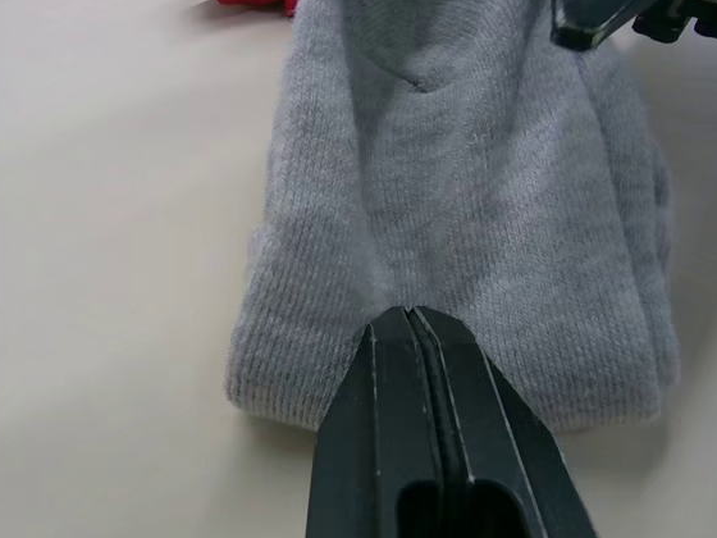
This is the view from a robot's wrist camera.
Query: How far back from the lens is the spot at pixel column 273, row 287?
Result: ~3.5 in
Query: Does the spot at pixel column 656, row 452 appear deeper in the image than the spot at pixel column 393, row 142? (Y/N)
Result: N
Query: Of the spot at pixel column 547, row 336 and the spot at pixel column 403, row 94, is the latter farther from the camera? (Y/N)
Result: Y
Query: Give the depth of the spot at pixel column 300, row 323 relative to the camera.
Result: ~3.5 in
Query: How far does the spot at pixel column 300, row 323 sit from the spot at pixel column 656, row 452?
Result: ~2.7 in
Query: Depth reading at the spot at pixel column 270, row 384?
Result: ~3.4 in
Query: Give me the direct distance from the spot at pixel column 393, row 142 to the spot at pixel column 273, row 287.
Result: ~2.3 in
